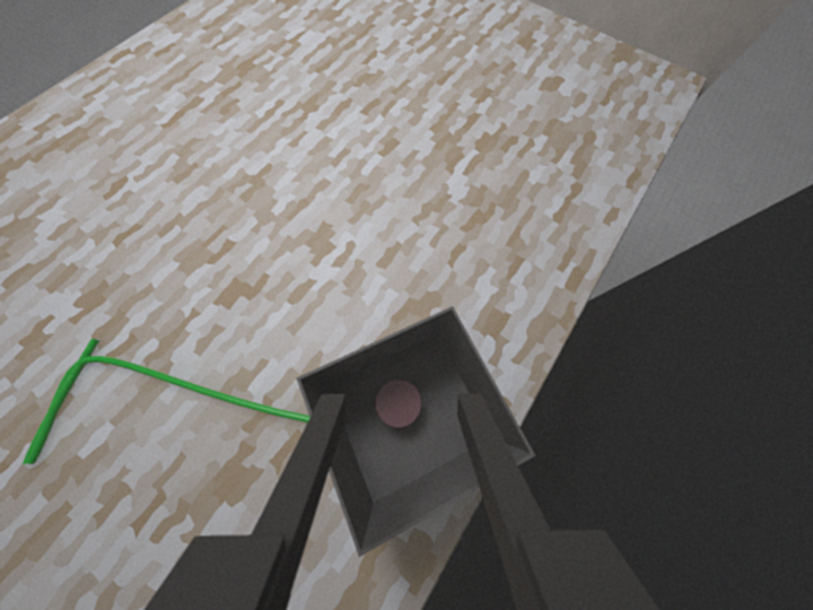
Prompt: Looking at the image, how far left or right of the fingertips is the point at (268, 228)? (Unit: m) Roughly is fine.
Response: 0.15 left

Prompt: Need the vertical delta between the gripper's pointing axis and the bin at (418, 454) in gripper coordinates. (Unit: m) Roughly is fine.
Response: 0.11 down

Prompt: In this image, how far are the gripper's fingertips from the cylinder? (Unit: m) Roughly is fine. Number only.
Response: 0.11

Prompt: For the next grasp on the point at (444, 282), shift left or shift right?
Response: right

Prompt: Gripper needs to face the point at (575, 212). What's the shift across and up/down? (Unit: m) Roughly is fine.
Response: 0.20 right; 0.11 up

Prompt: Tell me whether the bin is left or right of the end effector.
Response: right

